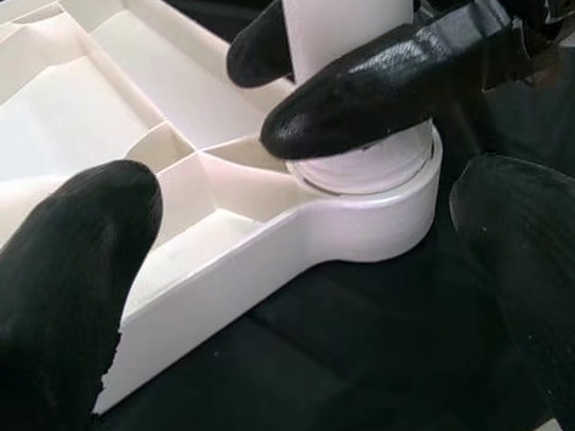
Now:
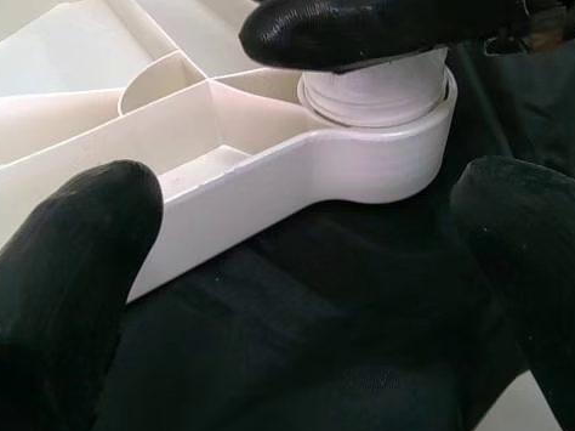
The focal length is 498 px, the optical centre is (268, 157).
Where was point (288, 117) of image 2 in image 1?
[278, 187]
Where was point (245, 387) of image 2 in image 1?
out of view
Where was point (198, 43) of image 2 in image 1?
[186, 100]
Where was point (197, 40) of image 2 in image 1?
[185, 98]
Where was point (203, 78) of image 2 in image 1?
[192, 150]
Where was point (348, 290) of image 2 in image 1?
[352, 356]
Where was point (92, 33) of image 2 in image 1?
[82, 96]
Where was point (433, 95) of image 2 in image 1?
[421, 156]
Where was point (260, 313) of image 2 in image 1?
[266, 388]
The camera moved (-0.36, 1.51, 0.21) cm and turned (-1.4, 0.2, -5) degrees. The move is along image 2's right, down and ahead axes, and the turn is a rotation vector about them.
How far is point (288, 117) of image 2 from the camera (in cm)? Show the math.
In image 1: (278, 187)
Lens distortion: small
Without the rotation = (278, 187) rotated by (1.4, -0.2, 5) degrees = (274, 175)
Disparity in y = 175 - 117 = 58 px
Pixels from centre = 175 - 157 = 18 px
Depth = (focal length * move down - pixels from centre * move ahead) / disparity = (498 * 1.51 - 18 * 0.21) / 58 = (751.98 - 3.78) / 58 = 748.2 / 58 = 12.9 cm
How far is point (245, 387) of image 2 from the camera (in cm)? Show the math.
In image 1: out of view, so can't triangulate
Estimated depth: about 10.7 cm
